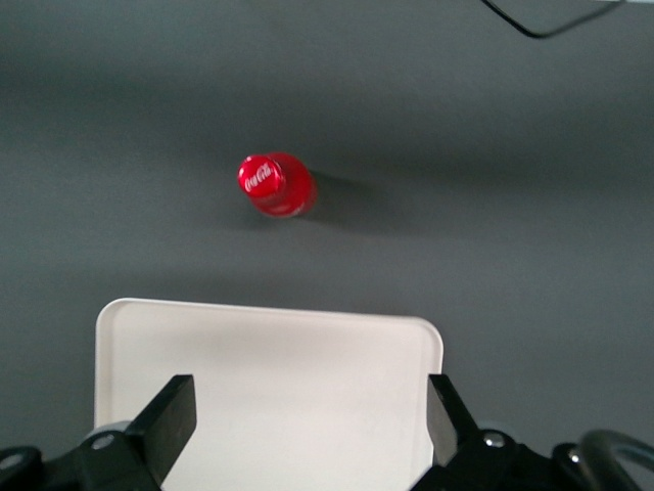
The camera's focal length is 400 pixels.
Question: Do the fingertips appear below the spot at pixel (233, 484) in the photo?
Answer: No.

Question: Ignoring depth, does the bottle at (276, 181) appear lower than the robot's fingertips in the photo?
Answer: No.

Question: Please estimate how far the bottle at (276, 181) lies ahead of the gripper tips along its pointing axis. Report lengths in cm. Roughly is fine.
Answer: About 10 centimetres.

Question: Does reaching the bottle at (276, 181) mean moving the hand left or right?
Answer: Left.

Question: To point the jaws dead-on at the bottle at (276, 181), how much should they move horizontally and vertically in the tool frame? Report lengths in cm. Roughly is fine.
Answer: 3 centimetres to the left, 8 centimetres up.

